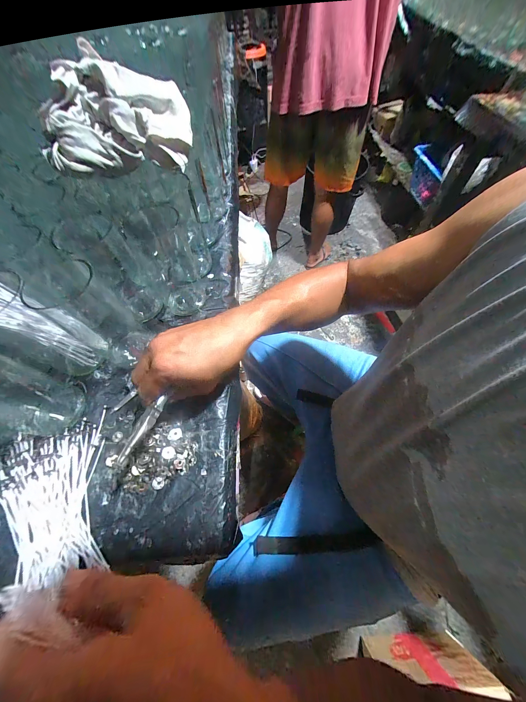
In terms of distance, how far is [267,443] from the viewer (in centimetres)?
98.4

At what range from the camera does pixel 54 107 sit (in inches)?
12.15

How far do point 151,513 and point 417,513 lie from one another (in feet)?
0.89

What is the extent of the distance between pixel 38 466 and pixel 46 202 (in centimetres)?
33.9

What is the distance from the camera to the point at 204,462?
27.7cm

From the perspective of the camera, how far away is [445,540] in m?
0.19

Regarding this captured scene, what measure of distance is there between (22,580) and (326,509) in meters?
0.41

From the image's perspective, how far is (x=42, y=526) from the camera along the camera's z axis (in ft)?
0.79

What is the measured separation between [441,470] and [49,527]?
0.39 meters

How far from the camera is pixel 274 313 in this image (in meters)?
0.29

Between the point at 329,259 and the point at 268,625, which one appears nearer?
the point at 268,625

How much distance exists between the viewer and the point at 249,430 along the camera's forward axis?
3.251 ft

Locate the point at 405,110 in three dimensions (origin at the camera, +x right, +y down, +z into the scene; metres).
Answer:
(0.763, -1.290, 1.244)

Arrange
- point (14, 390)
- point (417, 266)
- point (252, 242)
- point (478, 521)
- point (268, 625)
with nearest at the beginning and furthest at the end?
1. point (478, 521)
2. point (417, 266)
3. point (14, 390)
4. point (268, 625)
5. point (252, 242)

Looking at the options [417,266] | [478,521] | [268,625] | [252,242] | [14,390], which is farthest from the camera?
[252,242]

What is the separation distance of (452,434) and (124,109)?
1.763 ft

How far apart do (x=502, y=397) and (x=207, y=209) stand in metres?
0.50

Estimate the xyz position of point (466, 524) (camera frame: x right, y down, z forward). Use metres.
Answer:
(0.153, 0.130, 0.174)

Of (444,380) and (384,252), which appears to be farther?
(384,252)

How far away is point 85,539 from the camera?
0.24 metres

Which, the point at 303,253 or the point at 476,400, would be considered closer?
the point at 476,400

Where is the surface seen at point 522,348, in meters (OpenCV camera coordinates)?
(0.178, -0.002, 0.159)

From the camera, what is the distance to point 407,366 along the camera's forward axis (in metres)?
0.26
